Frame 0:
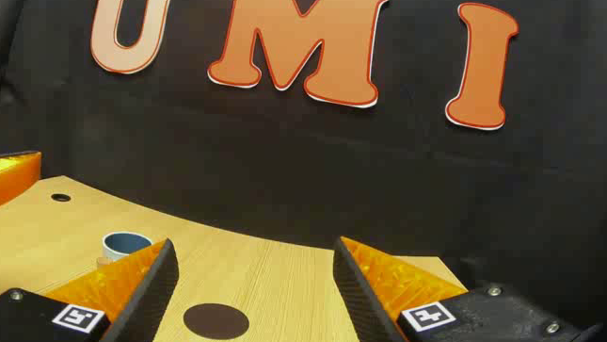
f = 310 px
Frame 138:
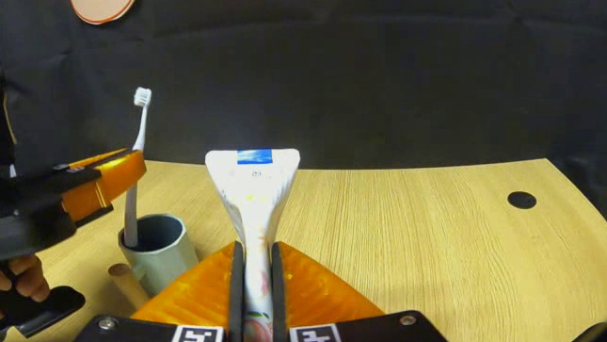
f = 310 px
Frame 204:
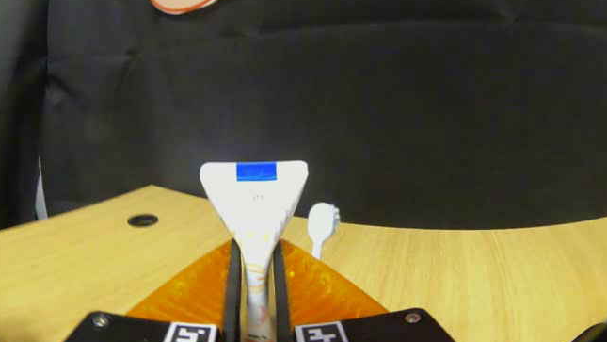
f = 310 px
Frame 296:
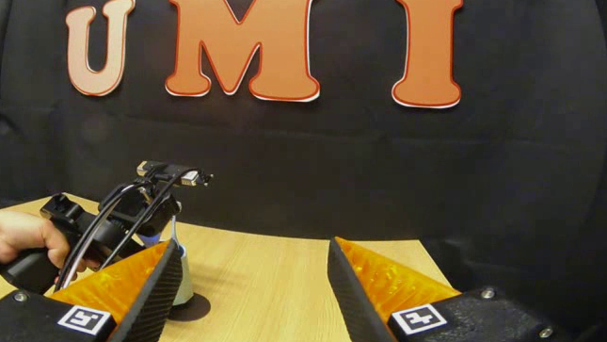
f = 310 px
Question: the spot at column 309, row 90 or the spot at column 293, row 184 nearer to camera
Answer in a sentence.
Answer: Of the spot at column 309, row 90 and the spot at column 293, row 184, the shallower in depth is the spot at column 309, row 90.

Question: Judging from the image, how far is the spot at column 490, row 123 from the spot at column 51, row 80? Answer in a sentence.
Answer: The segment joining the spot at column 490, row 123 and the spot at column 51, row 80 has a length of 123.6 cm.

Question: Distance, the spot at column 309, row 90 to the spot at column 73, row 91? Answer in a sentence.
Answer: Between the spot at column 309, row 90 and the spot at column 73, row 91, the distance is 70.2 cm.

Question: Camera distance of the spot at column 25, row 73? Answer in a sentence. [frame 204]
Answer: The camera's distance to the spot at column 25, row 73 comes out to 42.7 cm.

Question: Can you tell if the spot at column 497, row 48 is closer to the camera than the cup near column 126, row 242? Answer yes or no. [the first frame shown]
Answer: No.

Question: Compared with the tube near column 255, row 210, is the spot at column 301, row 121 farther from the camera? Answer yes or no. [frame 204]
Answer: Yes.

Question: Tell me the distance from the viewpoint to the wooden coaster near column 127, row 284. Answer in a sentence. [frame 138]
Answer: The depth of the wooden coaster near column 127, row 284 is 23.8 cm.

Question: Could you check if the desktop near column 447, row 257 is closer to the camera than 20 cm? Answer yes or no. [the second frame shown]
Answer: No.

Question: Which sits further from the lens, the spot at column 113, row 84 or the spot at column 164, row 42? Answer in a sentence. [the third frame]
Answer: Comparing the spot at column 164, row 42 with the spot at column 113, row 84, the object at greater depth is the spot at column 113, row 84.

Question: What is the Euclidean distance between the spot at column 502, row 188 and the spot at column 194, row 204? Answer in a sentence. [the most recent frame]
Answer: A straight line from the spot at column 502, row 188 to the spot at column 194, row 204 would be 76.2 cm long.

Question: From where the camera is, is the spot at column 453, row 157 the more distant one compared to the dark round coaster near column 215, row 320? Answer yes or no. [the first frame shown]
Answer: Yes.

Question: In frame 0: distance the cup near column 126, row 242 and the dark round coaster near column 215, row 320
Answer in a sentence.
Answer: From the cup near column 126, row 242 to the dark round coaster near column 215, row 320 it is 19.3 cm.

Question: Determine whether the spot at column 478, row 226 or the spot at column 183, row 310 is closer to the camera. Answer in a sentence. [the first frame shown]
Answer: Comparing the spot at column 478, row 226 with the spot at column 183, row 310, the nearer to the camera is the spot at column 183, row 310.

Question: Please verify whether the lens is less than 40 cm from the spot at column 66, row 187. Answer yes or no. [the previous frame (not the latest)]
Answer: No.

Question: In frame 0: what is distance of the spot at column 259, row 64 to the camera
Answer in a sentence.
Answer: Along the camera's viewing axis, the spot at column 259, row 64 is 56.5 cm out.

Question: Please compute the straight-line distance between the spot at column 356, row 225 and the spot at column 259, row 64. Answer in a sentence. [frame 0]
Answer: A straight line from the spot at column 356, row 225 to the spot at column 259, row 64 would be 45.0 cm long.

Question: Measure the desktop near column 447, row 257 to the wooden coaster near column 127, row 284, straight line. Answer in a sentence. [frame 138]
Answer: The wooden coaster near column 127, row 284 lies at a distance from the desktop near column 447, row 257 of about 37.5 cm.

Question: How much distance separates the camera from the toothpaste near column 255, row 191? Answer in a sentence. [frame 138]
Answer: The z-distance from the camera to the toothpaste near column 255, row 191 is 15.4 cm.

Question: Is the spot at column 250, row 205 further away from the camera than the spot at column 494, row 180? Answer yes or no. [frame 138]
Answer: No.

